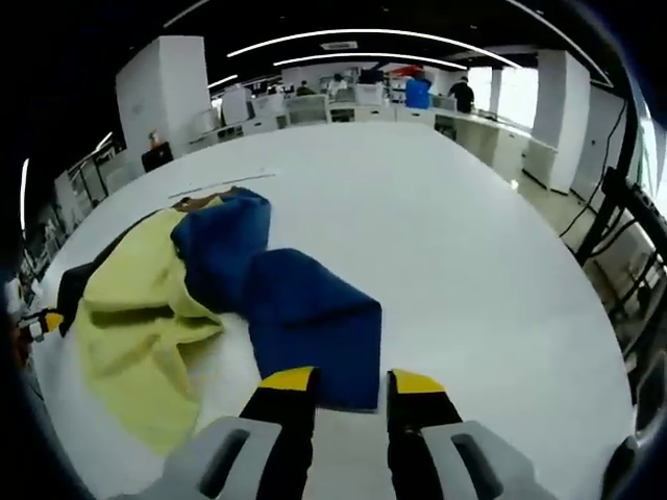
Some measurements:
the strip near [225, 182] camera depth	36.2 centimeters.
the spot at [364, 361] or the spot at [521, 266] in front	The spot at [364, 361].
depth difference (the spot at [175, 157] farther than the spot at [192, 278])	166.4 centimeters.
